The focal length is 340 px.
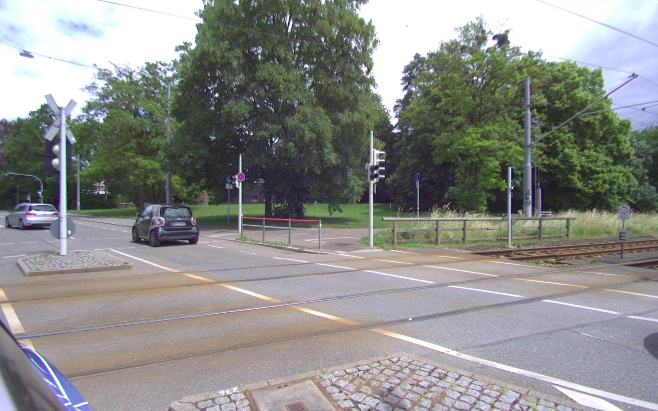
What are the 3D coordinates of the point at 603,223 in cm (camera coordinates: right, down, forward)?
(1462, 98, 1786)

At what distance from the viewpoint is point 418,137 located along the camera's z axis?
119 ft

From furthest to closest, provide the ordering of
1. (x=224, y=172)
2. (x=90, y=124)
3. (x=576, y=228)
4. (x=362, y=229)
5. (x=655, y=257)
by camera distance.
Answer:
(x=90, y=124), (x=224, y=172), (x=576, y=228), (x=362, y=229), (x=655, y=257)

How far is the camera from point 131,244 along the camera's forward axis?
10.8 metres

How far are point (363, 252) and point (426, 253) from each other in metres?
1.73

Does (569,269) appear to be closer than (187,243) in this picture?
Yes

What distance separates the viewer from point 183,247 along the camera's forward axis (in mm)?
10526

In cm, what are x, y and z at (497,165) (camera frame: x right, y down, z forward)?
(1397, -301, 2749)

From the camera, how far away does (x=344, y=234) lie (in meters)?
14.2

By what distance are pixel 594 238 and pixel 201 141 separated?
20295mm

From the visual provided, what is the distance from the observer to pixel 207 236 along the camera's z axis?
13.7 meters

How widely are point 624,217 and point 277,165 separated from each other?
22599 millimetres

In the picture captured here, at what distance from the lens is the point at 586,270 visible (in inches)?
288

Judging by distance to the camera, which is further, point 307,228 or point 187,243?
point 307,228

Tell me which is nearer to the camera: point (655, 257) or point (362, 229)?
point (655, 257)

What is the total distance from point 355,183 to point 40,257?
15231 mm

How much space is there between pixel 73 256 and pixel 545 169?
35349 mm

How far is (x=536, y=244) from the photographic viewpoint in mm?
12907

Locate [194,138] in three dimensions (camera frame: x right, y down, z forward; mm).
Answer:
(-7453, -3719, 19715)

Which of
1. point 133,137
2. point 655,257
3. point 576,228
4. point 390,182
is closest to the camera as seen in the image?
point 655,257

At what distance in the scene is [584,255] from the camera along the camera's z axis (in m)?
10.3

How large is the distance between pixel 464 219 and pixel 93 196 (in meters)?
73.0

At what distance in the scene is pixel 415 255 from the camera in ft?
29.8
